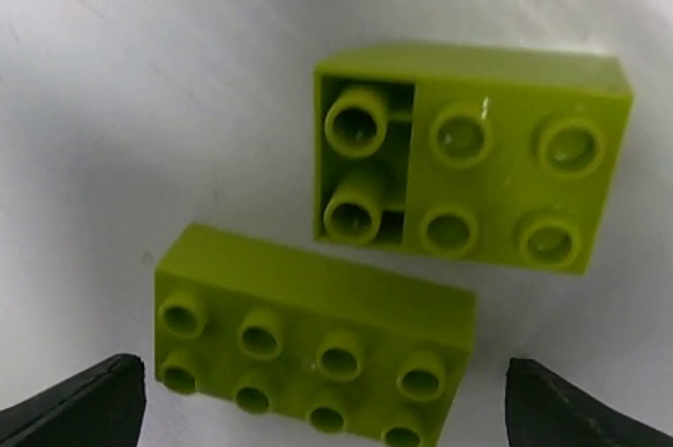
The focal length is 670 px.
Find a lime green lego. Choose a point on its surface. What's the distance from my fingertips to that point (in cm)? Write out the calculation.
Where the fingertips would meet: pixel (320, 372), depth ≈ 14.9 cm
Lime green lego: pixel (461, 151), depth ≈ 10.3 cm
Forward = object depth − fingertip depth = 10.3 − 14.9 = -4.6 cm
Right of the fingertips ≈ 2.3 cm
Down from the fingertips ≈ -3.9 cm
Straight-line distance = √(forward² + right² + down²) = √((-4.6)² + 2.3² + (-3.9)²) = 6.5 cm
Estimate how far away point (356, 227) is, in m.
0.11
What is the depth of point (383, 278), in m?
0.14
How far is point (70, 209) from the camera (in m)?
0.15
